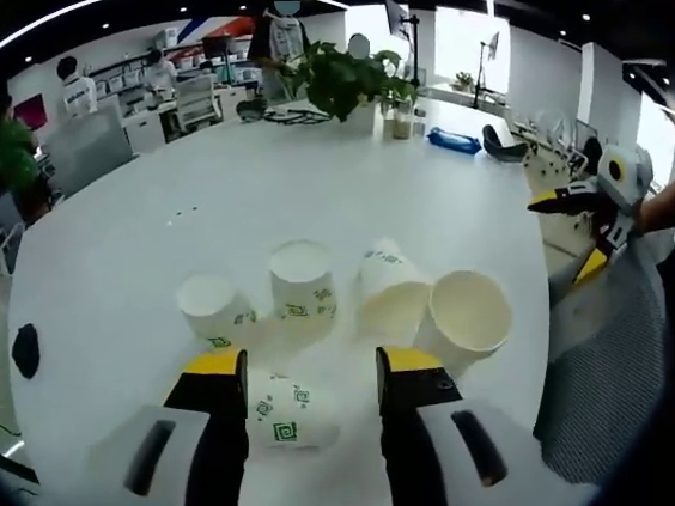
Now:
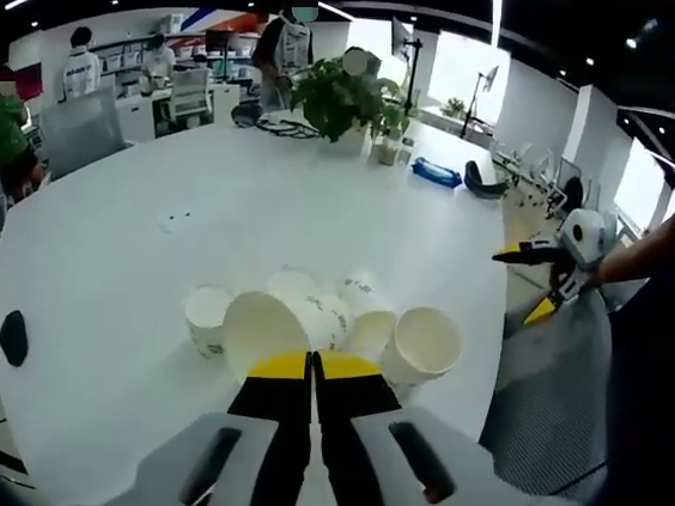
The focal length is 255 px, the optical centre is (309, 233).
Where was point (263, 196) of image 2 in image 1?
[274, 181]
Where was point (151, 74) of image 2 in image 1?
[155, 89]
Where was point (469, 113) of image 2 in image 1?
[478, 84]
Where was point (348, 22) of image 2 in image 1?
[343, 11]
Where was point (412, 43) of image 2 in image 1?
[409, 20]
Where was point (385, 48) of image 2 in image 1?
[384, 30]
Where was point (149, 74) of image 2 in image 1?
[152, 89]
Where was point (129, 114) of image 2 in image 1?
[138, 129]
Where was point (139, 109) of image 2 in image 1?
[147, 123]
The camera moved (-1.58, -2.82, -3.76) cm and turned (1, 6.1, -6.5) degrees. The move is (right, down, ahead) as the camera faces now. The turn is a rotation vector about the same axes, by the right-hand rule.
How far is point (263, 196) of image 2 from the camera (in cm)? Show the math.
Same point in image 1: (274, 181)
Lens distortion: small
Without the rotation = (274, 181) rotated by (-1, -6.1, 6.5) degrees = (252, 179)
Shift in y = 179 - 196 = -17 px
Pixels from centre = 179 - 233 = -54 px
Depth = (focal length * move down - pixels from centre * move ahead) / shift = (255 * (-2.82) - (-54) * (-3.76)) / (-17) = (-719.1 - 203.04) / (-17) = -922.14 / (-17) = 54.2 cm
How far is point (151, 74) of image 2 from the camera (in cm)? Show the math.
Same point in image 1: (155, 89)
Lens distortion: too large to triangulate
Depth by eye: about 249.8 cm
